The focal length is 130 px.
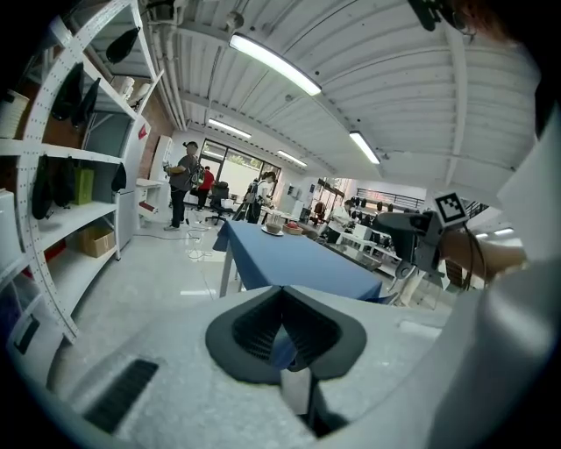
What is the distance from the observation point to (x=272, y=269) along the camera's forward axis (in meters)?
0.423

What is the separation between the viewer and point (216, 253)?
1.918 meters

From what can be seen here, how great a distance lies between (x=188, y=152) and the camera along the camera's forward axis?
81.58 inches

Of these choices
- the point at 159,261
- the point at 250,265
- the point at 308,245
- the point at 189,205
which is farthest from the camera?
the point at 189,205

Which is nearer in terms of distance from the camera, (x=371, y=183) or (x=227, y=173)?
(x=227, y=173)

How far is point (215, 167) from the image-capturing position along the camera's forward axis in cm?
445.3

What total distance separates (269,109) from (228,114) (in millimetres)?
1047

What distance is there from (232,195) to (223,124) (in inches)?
106.40

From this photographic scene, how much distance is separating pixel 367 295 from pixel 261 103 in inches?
134.12

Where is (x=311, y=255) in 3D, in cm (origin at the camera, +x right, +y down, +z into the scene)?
(15.9, 17.7, 66.9)

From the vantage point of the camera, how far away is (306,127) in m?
2.772

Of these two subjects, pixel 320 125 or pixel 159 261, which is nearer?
pixel 159 261

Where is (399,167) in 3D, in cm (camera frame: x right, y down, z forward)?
(322.8, -147.4, 275.5)

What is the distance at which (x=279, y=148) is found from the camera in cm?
459.3

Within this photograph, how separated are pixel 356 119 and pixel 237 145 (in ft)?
13.739

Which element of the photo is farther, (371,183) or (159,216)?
(371,183)

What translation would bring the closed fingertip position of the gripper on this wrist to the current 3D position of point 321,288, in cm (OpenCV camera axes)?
(12.0, 15.8, 27.6)

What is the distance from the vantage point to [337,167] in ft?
15.267

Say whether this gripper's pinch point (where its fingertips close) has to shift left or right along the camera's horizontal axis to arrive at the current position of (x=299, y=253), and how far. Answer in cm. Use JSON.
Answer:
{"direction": "right", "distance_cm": 8.3}

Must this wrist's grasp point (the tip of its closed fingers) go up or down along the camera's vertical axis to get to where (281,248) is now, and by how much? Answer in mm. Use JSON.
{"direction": "down", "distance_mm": 81}

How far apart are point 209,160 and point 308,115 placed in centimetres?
376.3

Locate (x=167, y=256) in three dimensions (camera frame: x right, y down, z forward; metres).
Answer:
(-1.451, 0.447, 1.366)

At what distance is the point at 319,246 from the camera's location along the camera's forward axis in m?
0.880

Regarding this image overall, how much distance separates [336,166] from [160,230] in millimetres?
5449

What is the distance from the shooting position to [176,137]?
3311mm

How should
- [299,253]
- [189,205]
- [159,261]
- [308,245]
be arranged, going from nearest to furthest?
[299,253] < [308,245] < [159,261] < [189,205]

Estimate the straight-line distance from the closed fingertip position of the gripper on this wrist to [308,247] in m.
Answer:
0.709
